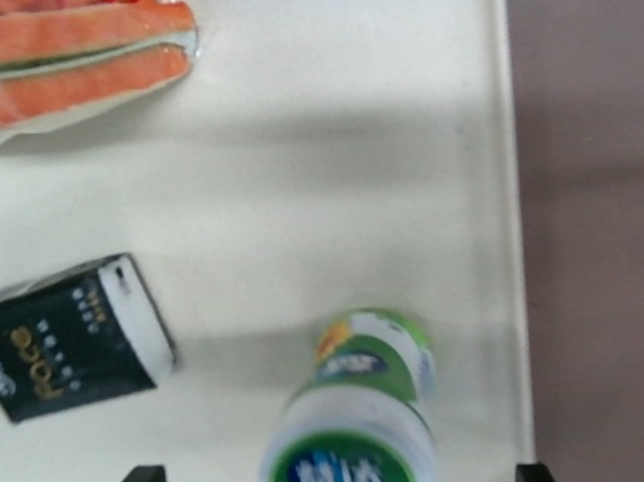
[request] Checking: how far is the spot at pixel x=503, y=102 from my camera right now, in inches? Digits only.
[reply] 8.6
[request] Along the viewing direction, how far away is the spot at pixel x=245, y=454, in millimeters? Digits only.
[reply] 288
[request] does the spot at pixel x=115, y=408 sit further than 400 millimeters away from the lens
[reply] No.
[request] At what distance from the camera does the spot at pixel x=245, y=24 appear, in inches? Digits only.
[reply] 9.0
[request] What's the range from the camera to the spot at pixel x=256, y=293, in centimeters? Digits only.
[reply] 26.1
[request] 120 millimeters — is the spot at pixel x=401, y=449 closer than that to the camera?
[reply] No.
